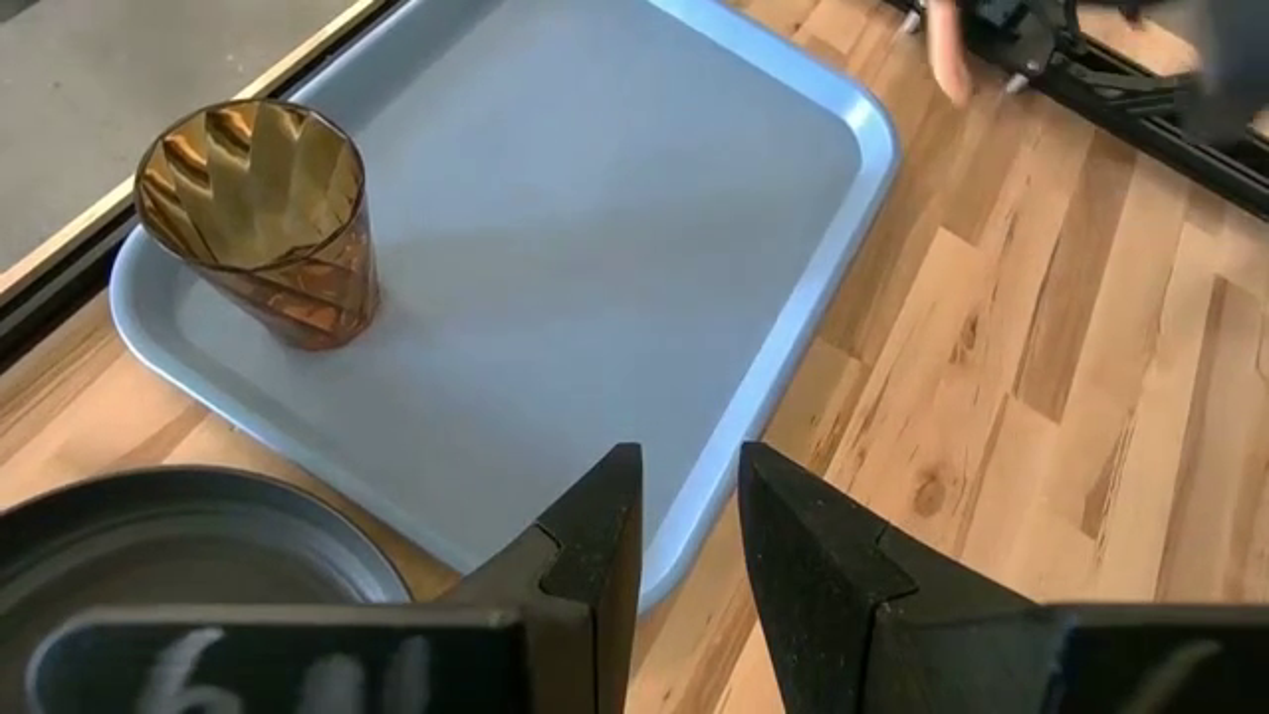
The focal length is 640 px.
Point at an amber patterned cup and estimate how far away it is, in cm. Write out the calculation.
Position in the image: (248, 189)
Endpoints: (217, 289), (341, 131)
Apparent size = √((341 − 217)² + (289 − 131)²) = 201 px
Actual size ≈ 8.8 cm
Depth = focal length × actual size ÷ apparent size = 640 × 8.8 ÷ 201 = 28.0 cm
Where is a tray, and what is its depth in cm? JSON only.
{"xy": [631, 167], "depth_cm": 45.3}
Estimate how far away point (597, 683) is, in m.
0.060
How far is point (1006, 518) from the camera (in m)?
0.408
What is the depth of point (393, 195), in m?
0.411
